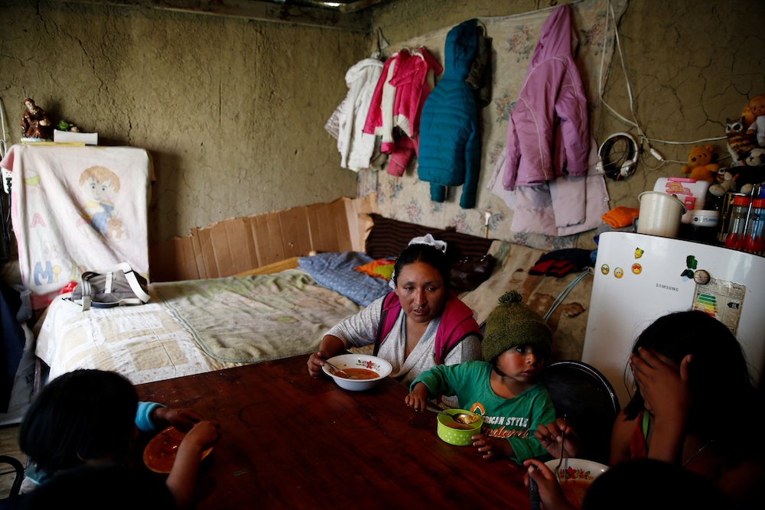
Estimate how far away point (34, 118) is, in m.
3.205
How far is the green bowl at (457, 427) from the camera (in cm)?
106.4
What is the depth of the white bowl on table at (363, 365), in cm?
147.9
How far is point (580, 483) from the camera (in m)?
0.942
